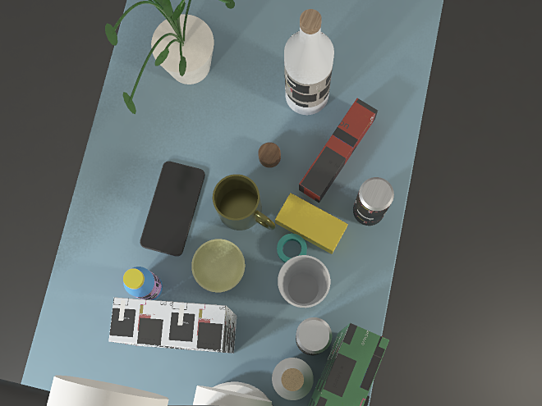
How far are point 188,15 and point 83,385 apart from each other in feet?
2.580

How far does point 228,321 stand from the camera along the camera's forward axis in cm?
113.5

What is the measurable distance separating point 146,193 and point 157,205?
3.1 centimetres

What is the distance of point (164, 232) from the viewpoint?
1309 mm

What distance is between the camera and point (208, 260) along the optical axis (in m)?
1.301

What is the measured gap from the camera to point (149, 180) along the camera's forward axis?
4.387 ft

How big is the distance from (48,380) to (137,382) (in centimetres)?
14.8

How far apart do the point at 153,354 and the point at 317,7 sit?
2.200 ft

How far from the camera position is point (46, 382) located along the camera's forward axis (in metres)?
1.271

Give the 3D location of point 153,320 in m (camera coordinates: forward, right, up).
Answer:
(1.075, -0.162, -0.162)

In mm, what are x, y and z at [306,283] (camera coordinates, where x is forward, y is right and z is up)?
(1289, 59, -133)

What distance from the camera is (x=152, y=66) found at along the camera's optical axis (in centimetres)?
138.1

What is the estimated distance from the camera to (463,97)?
210.8cm

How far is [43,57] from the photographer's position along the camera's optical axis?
2167 mm

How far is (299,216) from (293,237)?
0.038 meters

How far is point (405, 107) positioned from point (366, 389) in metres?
0.556

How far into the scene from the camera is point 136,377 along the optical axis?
1.269m

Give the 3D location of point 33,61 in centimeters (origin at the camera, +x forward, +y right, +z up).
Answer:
(216.5, -66.5, 39.5)
